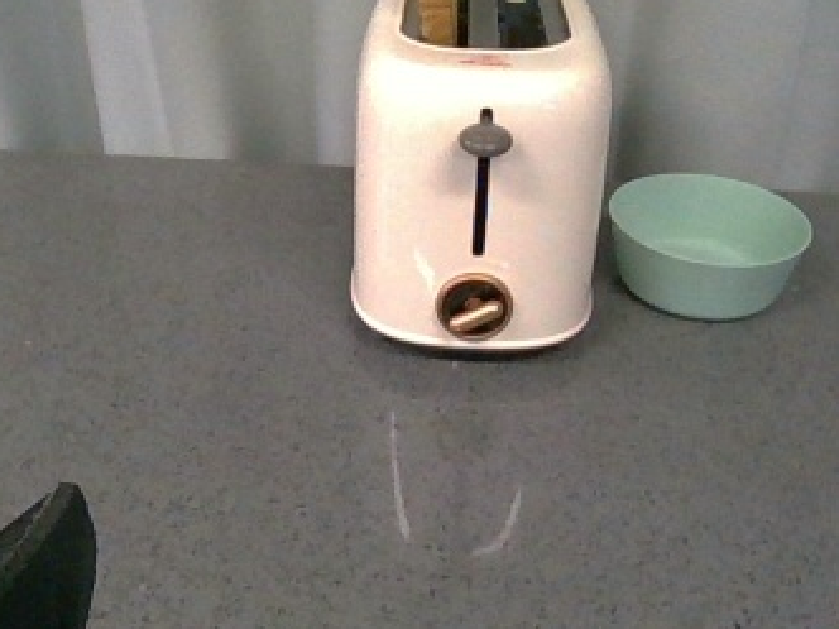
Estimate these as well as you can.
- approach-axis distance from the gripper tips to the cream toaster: 0.36 metres
